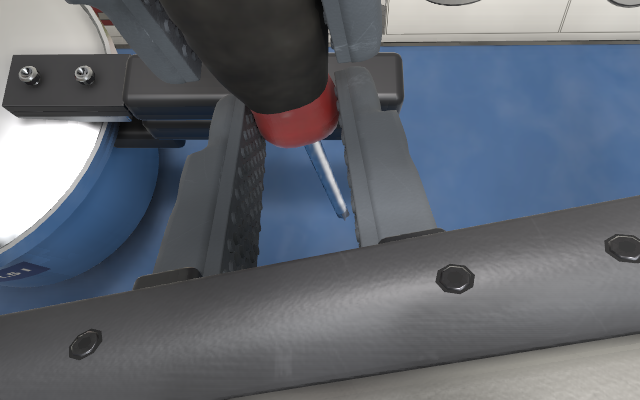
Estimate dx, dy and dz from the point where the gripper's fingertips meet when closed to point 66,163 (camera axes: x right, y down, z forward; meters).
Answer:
(-0.128, 0.009, 0.104)

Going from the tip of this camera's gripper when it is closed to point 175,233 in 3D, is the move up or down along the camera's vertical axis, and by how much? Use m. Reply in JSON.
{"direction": "down", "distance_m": 0.036}

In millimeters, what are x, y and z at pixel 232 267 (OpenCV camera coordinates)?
(-17, 13, 95)

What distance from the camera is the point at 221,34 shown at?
93 mm

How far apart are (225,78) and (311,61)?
2.0cm

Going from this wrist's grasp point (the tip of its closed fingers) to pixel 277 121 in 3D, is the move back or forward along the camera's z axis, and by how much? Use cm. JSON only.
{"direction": "back", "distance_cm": 1.8}

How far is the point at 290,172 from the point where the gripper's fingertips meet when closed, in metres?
0.23

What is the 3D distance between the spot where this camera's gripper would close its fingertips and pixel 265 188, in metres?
0.23

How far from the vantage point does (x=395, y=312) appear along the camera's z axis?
0.191 feet

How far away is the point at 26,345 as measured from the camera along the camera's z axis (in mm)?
68

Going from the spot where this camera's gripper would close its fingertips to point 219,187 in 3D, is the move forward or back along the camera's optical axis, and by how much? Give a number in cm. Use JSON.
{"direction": "back", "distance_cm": 4.0}

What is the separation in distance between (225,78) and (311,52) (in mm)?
20

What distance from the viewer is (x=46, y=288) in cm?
35.2

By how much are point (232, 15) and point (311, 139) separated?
5.7 cm

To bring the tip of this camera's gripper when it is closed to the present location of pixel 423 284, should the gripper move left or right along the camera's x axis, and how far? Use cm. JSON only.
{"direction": "right", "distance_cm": 2.0}

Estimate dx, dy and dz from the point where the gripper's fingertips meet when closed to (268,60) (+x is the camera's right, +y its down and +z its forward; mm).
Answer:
(-4, -1, -48)

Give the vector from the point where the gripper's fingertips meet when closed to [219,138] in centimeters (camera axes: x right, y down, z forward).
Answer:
(-2.0, 1.2, -2.4)

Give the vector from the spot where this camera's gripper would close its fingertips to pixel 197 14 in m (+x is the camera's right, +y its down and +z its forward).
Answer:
(-0.016, -0.006, -0.062)

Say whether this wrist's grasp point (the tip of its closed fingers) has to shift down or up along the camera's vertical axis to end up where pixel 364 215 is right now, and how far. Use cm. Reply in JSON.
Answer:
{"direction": "down", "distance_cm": 3.2}

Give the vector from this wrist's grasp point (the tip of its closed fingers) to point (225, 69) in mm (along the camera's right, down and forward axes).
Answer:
(-14, 0, -46)
